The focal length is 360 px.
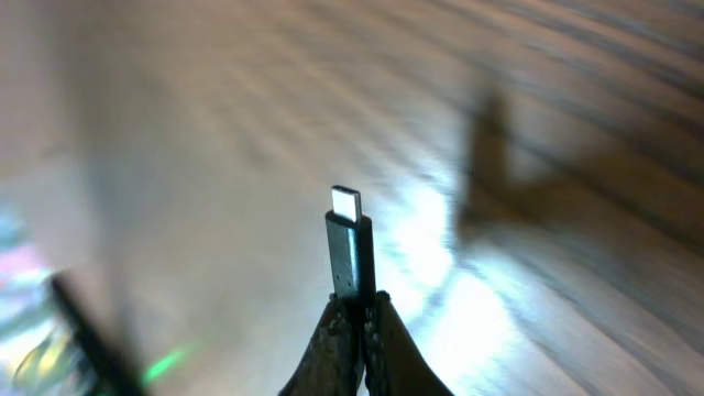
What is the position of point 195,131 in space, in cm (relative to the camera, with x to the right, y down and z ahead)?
(-7.9, -3.3, 18.2)

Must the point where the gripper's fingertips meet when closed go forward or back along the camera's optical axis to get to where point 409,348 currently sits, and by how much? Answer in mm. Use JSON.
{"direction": "back", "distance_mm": 26}

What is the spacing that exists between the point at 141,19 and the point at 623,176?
0.218 metres

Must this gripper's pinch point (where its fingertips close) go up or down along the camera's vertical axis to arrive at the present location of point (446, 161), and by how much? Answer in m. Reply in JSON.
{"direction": "up", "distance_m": 0.045}

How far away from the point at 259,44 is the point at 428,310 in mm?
118

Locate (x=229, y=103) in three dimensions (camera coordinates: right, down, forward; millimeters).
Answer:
(-53, -41, 159)

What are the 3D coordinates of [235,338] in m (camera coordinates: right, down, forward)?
(-0.070, 0.088, 0.220)

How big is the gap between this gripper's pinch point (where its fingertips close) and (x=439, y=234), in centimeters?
4.1

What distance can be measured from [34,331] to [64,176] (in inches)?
35.55

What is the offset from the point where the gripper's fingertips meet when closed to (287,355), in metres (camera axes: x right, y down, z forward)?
(-0.032, 0.050, 0.095)

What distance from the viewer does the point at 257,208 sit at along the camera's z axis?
16.8 cm

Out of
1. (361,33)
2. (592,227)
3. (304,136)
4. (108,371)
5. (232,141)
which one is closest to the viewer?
(592,227)

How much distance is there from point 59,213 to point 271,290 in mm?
366

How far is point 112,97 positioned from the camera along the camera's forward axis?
231 mm

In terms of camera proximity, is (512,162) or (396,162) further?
(396,162)

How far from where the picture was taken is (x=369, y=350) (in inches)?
2.82

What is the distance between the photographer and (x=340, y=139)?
12.6 cm

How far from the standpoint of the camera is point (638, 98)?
0.245 ft

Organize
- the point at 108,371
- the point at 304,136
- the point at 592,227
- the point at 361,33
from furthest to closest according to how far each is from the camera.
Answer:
the point at 108,371 → the point at 304,136 → the point at 361,33 → the point at 592,227

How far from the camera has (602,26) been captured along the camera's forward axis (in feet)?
0.246

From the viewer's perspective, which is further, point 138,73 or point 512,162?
point 138,73

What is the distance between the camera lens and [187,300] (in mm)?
250

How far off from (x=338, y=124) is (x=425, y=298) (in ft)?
0.222

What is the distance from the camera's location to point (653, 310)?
0.084m

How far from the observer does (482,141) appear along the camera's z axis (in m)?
0.097

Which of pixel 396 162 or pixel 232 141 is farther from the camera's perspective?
pixel 232 141

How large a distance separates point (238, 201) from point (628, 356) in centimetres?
15.8
